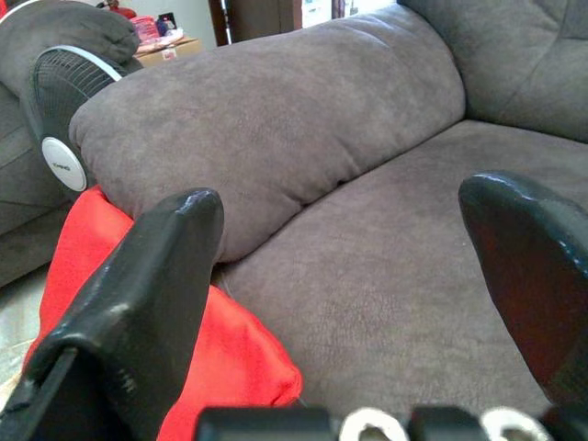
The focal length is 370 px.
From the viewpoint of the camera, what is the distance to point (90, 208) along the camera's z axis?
1.247 feet

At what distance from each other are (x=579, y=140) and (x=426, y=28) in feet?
0.92

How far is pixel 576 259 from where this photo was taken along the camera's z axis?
0.203 ft

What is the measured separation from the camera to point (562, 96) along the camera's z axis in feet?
1.66

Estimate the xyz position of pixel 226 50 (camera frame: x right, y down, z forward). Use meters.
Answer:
(-0.085, -0.210, 0.479)

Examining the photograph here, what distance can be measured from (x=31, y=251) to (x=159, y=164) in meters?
0.72

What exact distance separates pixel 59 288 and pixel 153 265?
0.37 meters

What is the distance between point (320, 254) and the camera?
1.241 feet

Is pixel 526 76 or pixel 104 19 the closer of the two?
pixel 526 76

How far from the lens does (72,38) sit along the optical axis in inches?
29.58

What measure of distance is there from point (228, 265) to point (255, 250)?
34mm

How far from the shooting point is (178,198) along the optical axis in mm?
88

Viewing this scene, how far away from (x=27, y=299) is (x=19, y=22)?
2.166ft

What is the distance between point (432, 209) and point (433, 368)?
174mm

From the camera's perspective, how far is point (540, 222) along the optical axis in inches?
2.77

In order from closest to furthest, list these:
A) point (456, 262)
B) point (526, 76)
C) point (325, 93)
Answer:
point (456, 262) → point (325, 93) → point (526, 76)

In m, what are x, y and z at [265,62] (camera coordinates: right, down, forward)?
(-0.033, -0.187, 0.457)

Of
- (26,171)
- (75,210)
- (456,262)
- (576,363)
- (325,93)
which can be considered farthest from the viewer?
(26,171)

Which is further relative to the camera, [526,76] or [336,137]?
[526,76]

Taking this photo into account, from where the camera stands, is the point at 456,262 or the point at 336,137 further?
the point at 336,137

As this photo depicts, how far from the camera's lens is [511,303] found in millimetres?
82

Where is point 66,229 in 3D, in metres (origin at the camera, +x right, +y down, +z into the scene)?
(-0.234, 0.015, 0.386)

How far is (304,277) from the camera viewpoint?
36.3 cm
